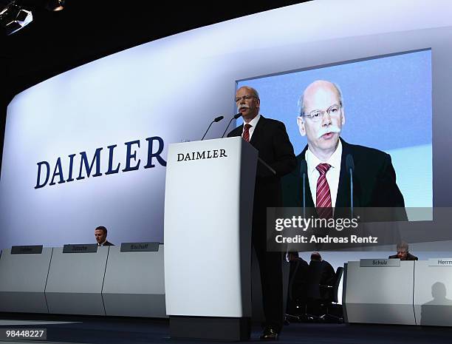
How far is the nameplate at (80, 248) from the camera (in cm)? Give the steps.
Edge pixels: (62, 248), (97, 248)
Actual size ≈ 33.2 cm
Size in pixels = 97 - 62 = 35 px
Focal length ≈ 550 px
Depth = focal length · actual size / size in pixels = 550 · 33.2 / 35 = 521.7 cm
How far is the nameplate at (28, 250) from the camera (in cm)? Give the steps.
Edge pixels: (10, 250), (42, 249)
Actual size ≈ 31.6 cm
Size in pixels = √((42 - 10)² + (250 - 249)²) = 32 px
Depth = focal length · actual size / size in pixels = 550 · 31.6 / 32 = 543.1 cm
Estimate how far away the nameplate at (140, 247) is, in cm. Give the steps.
Edge pixels: (120, 247), (159, 246)
Actual size ≈ 35.3 cm
Size in pixels = √((159 - 120)² + (247 - 246)²) = 39 px
Depth = focal length · actual size / size in pixels = 550 · 35.3 / 39 = 497.8 cm
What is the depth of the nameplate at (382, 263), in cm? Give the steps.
Edge pixels: (359, 263), (400, 263)
Actual size ≈ 37.6 cm
Size in pixels = 400 - 359 = 41 px
Depth = focal length · actual size / size in pixels = 550 · 37.6 / 41 = 504.4 cm
